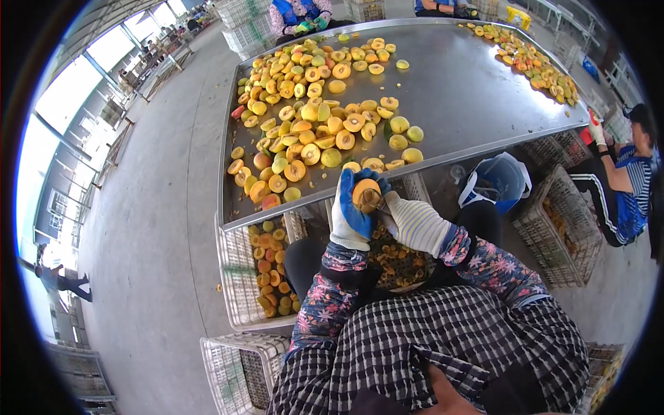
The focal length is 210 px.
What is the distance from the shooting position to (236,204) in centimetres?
69.3

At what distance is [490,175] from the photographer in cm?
87.2

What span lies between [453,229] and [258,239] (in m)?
0.941

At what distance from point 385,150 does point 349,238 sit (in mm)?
404

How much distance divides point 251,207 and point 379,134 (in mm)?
494

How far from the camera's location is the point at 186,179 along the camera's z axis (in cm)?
148.8

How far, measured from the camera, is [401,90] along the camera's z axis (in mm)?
723

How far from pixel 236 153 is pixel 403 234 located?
2.277ft

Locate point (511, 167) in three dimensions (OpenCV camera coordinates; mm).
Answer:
(744, -193, 701)

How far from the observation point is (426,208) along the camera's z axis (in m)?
0.368

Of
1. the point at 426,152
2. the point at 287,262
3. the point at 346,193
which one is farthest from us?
the point at 426,152

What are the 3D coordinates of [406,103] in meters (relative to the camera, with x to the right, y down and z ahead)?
(0.243, -0.404, 0.695)

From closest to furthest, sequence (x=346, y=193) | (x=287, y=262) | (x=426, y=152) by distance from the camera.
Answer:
(x=346, y=193) < (x=287, y=262) < (x=426, y=152)

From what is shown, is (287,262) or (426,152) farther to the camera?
(426,152)

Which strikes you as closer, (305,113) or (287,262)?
(287,262)

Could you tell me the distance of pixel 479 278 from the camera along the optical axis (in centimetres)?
31.2

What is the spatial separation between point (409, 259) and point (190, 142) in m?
2.174

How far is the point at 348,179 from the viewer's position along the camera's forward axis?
368 mm

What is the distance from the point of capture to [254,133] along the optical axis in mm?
807

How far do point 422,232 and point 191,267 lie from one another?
4.701 ft

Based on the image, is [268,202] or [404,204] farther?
[268,202]

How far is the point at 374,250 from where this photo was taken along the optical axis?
939 millimetres

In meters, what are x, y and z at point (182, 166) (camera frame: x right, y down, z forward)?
(-1.458, -0.417, 1.540)
